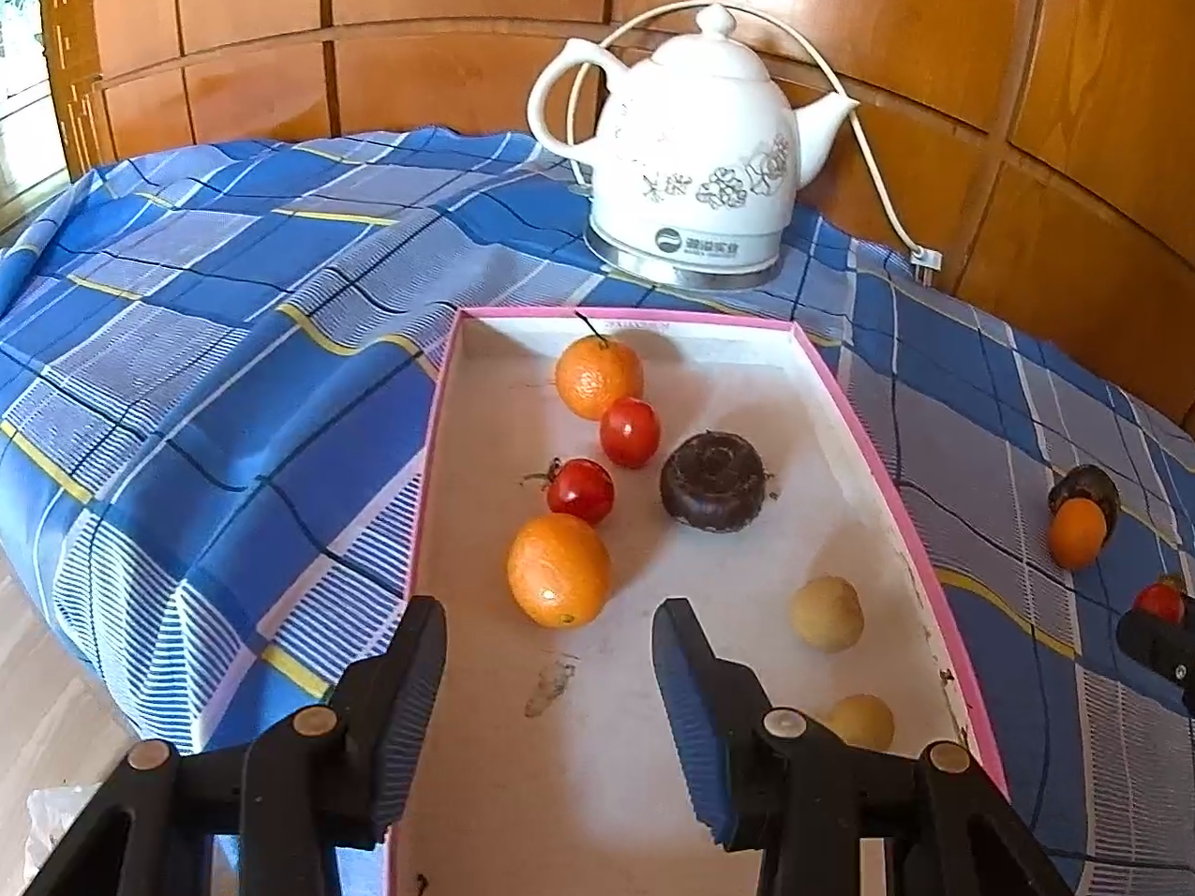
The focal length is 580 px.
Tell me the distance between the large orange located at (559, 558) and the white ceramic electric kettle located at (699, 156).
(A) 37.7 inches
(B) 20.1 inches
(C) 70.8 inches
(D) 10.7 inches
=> (D) 10.7 inches
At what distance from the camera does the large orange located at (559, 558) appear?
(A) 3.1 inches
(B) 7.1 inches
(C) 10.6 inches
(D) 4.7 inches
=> (B) 7.1 inches
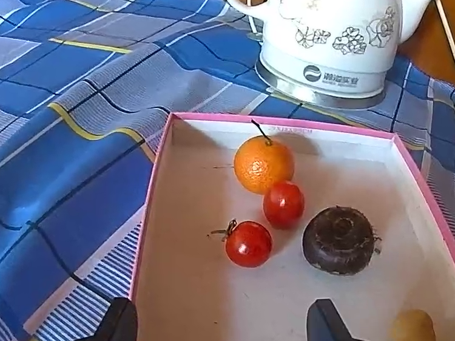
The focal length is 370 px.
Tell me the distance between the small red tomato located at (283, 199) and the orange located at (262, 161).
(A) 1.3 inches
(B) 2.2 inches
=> (A) 1.3 inches
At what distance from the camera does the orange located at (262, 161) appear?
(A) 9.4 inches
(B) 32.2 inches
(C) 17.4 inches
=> (A) 9.4 inches
